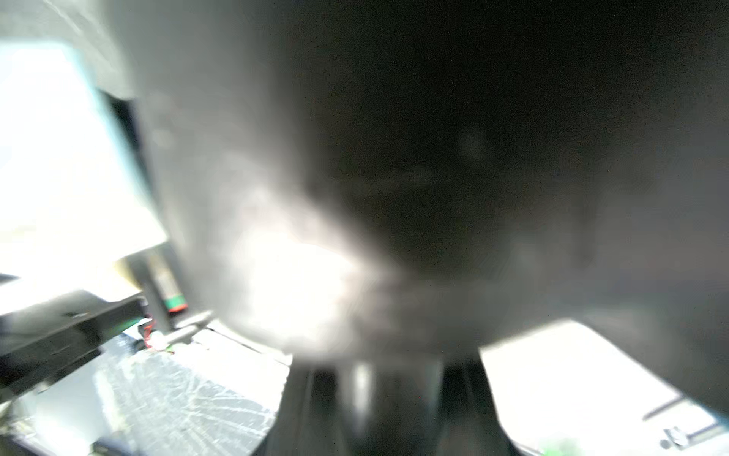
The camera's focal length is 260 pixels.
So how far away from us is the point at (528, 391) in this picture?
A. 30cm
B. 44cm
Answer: A. 30cm
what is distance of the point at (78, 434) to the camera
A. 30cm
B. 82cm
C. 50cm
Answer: C. 50cm
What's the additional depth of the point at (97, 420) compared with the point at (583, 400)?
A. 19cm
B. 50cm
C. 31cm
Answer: A. 19cm
